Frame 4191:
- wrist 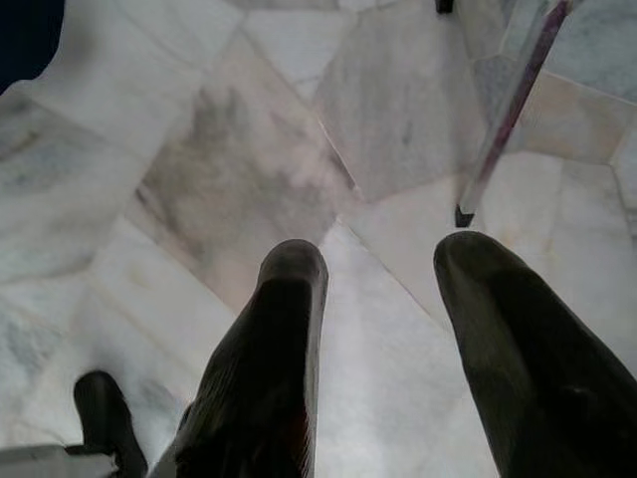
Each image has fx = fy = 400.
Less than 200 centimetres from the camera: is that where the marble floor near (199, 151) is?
yes
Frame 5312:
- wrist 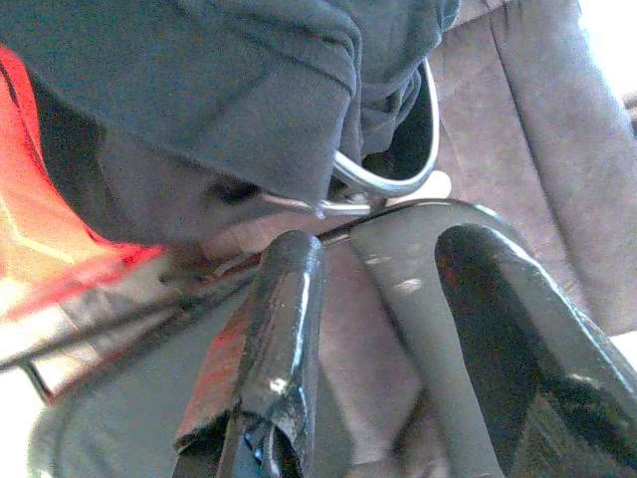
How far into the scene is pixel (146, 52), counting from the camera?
roughly 12 centimetres
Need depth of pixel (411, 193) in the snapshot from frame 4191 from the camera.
roughly 67 centimetres
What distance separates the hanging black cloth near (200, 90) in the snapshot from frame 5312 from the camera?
roughly 13 centimetres
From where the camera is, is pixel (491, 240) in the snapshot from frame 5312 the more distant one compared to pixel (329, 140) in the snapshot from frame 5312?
no
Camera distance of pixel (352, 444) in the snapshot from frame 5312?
roughly 71 centimetres
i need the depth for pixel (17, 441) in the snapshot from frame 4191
roughly 65 centimetres
